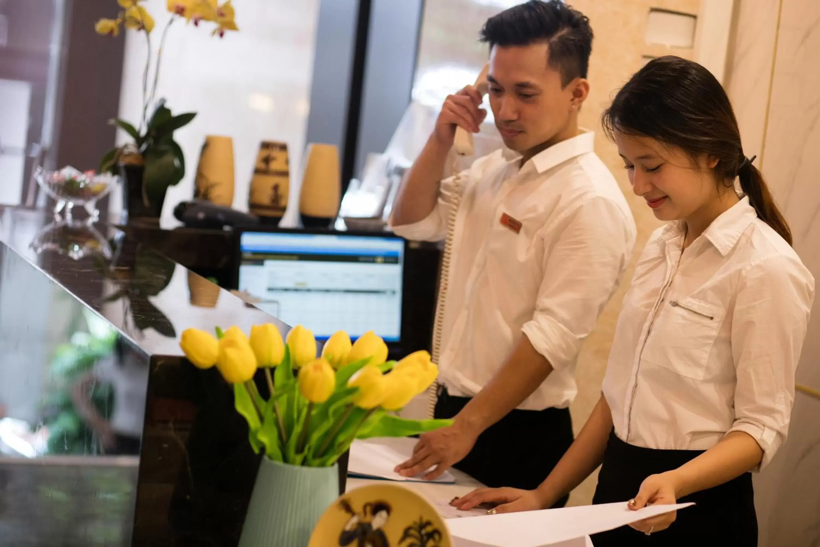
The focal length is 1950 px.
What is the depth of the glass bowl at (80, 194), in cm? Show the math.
Opposite edges: (35, 180), (116, 180)
Physical span: about 15.4 cm
Apparent span = 116 - 35 = 81 px
Distance = focal length * physical span / apparent span = 1950 * 15.4 / 81 = 370.7 cm
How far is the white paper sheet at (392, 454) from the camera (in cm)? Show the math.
Opposite edges: (347, 473), (455, 477)
Physical span: about 16.1 cm
Apparent span = sqrt((455 - 347)^2 + (477 - 473)^2) = 108 px
Distance = focal length * physical span / apparent span = 1950 * 16.1 / 108 = 290.7 cm
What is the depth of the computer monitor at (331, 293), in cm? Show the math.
Opposite edges: (237, 282), (401, 289)
Physical span: about 31.5 cm
Apparent span = sqrt((401 - 237)^2 + (289 - 282)^2) = 164 px
Distance = focal length * physical span / apparent span = 1950 * 31.5 / 164 = 374.5 cm
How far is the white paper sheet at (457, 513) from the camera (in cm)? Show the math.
Opposite edges: (436, 509), (487, 511)
Physical span: about 7.1 cm
Apparent span = sqrt((487 - 436)^2 + (511 - 509)^2) = 51 px
Distance = focal length * physical span / apparent span = 1950 * 7.1 / 51 = 271.5 cm
